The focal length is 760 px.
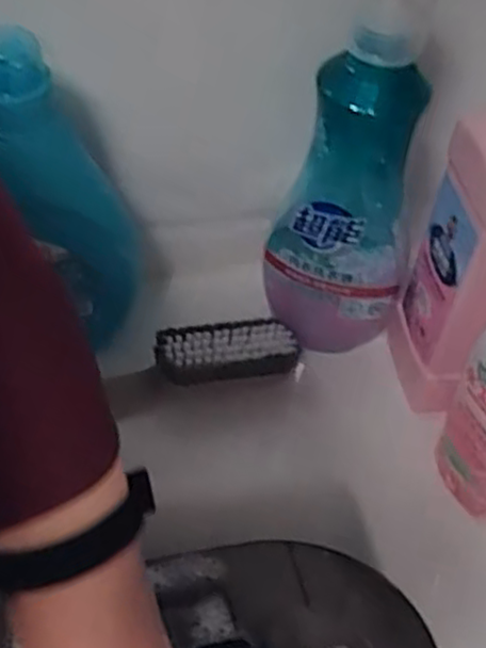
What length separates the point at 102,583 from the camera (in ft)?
1.116

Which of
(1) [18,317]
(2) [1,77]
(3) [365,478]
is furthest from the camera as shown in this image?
(3) [365,478]

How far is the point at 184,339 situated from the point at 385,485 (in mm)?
173

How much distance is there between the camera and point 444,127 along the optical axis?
0.589 metres

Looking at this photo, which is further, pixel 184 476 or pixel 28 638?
pixel 184 476

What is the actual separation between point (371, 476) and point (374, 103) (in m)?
0.251

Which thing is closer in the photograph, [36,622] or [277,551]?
[36,622]

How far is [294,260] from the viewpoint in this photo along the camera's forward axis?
53.0cm

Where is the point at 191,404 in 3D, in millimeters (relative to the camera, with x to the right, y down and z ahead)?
(-36, 56, 523)

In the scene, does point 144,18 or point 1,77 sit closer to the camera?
point 1,77

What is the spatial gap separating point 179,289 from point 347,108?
24.8 centimetres

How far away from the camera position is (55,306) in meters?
0.326

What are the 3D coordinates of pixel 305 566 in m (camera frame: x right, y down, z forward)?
(0.039, 0.152, 0.473)

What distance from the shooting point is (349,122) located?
1.481ft

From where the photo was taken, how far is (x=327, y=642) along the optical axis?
1.573 ft

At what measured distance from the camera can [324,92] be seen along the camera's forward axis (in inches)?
17.63

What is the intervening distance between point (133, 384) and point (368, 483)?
178 millimetres

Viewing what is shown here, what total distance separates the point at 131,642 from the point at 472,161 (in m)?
0.304

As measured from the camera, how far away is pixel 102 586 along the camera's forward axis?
1.116ft

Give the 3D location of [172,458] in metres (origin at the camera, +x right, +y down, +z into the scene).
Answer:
(-0.049, 0.093, 0.518)

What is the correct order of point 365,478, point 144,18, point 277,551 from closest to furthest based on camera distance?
point 277,551 → point 365,478 → point 144,18

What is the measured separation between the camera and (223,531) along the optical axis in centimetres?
51.2

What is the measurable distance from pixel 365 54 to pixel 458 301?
0.509 ft
